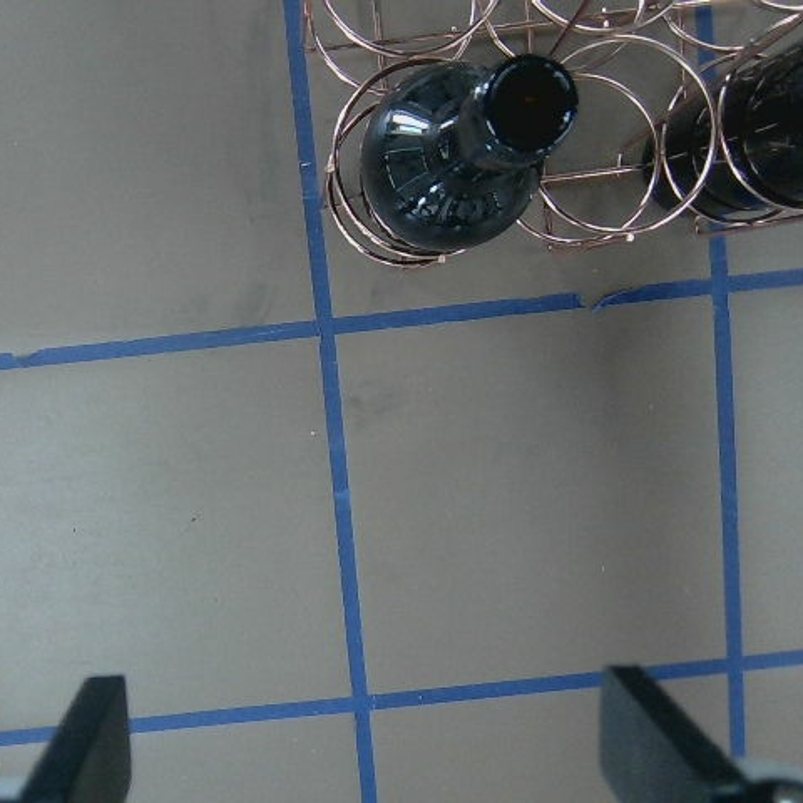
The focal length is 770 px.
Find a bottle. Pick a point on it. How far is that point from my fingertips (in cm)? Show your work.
Where the fingertips would meet: pixel (360, 687), depth ≈ 16.0 cm
Bottle: pixel (467, 191), depth ≈ 29.3 cm
Ahead = object depth - fingertip depth = 29.3 - 16.0 = 13.3 cm
Right of the fingertips ≈ 5.0 cm
Down from the fingertips ≈ -13.8 cm
Straight-line distance = sqrt(ahead^2 + right^2 + down^2) = sqrt(13.3^2 + 5.0^2 + (-13.8)^2) = 19.8 cm
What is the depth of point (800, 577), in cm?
48.0
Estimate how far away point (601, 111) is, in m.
0.449
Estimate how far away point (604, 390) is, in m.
0.468
